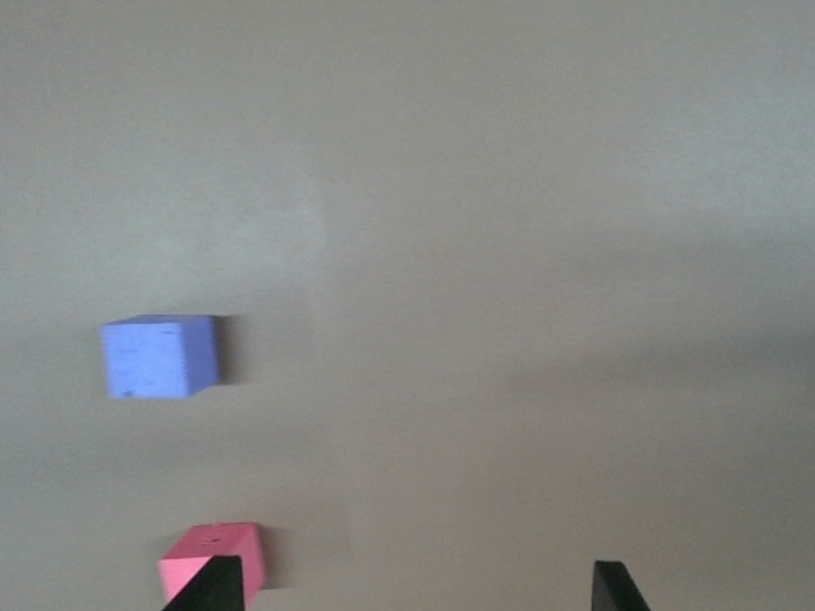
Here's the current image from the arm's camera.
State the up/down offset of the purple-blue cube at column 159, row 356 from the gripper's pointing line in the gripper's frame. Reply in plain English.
Approximately 4.7 cm up.

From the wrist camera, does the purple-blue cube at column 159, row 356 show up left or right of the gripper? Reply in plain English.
Left for the purple-blue cube at column 159, row 356.

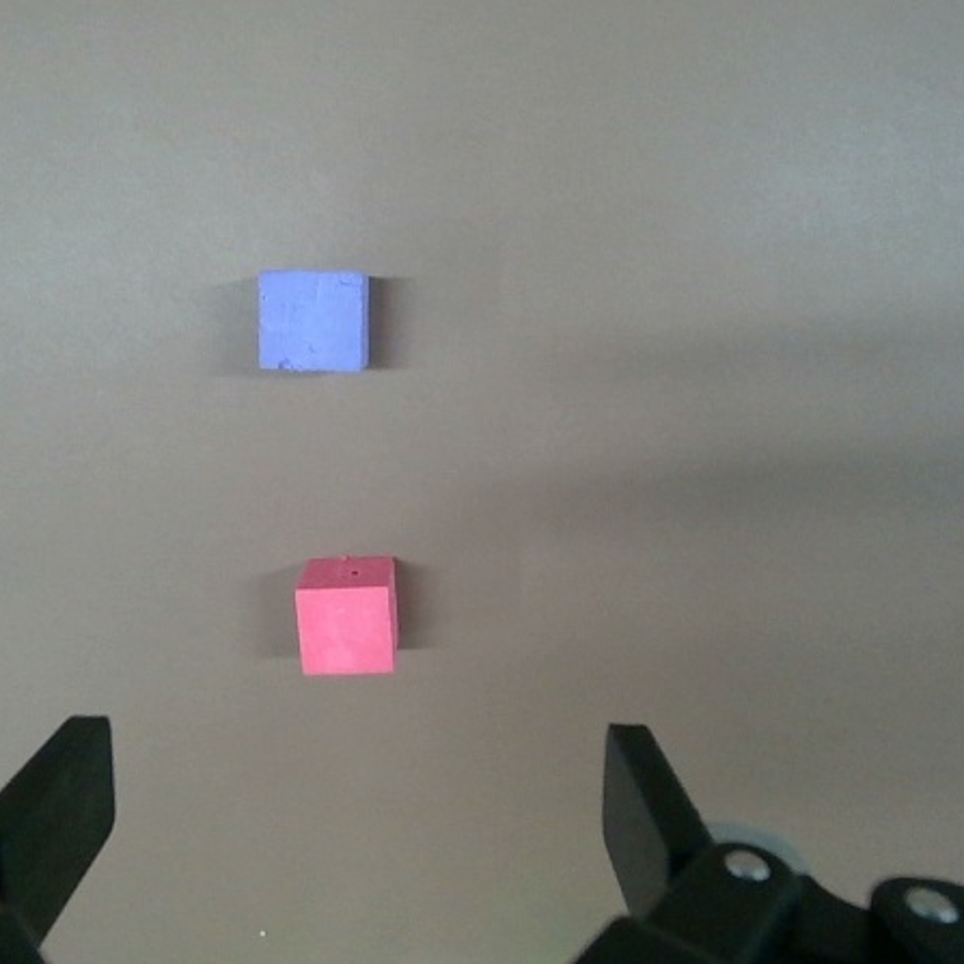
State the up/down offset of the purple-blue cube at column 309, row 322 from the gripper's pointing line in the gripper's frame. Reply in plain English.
Approximately 11.2 cm up.

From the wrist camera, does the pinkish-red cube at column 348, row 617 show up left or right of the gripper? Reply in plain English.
Left for the pinkish-red cube at column 348, row 617.

